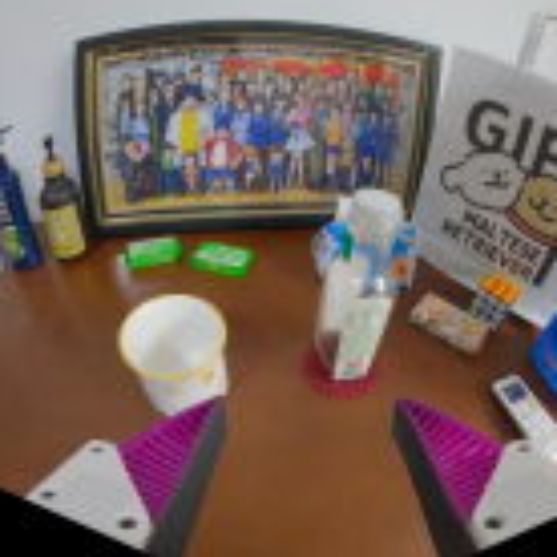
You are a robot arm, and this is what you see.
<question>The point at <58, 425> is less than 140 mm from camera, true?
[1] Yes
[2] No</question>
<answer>2</answer>
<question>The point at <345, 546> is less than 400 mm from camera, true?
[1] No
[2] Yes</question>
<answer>2</answer>
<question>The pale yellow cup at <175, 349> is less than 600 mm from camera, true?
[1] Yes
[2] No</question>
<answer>1</answer>
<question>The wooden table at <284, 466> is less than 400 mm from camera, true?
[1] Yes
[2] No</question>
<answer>1</answer>
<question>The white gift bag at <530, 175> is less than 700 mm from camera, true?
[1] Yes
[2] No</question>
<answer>1</answer>
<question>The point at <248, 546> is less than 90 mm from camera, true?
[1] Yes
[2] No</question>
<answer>2</answer>
